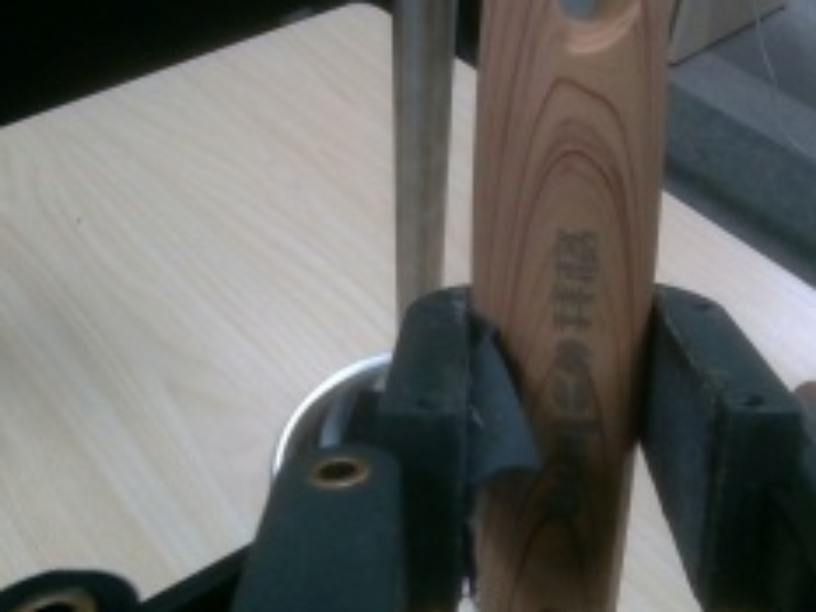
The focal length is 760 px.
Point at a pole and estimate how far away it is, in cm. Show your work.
Position in the image: (425, 89)
Endpoints: (393, 94), (449, 96)
Span in the image = sqrt((449 - 393)^2 + (96 - 94)^2) = 56 px
Physical span ≈ 1.8 cm
Distance from the camera = focal length * physical span / span in the image = 760 * 1.8 / 56 = 24.4 cm
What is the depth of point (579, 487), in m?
0.095
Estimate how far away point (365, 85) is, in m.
0.617
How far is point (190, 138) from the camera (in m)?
0.555
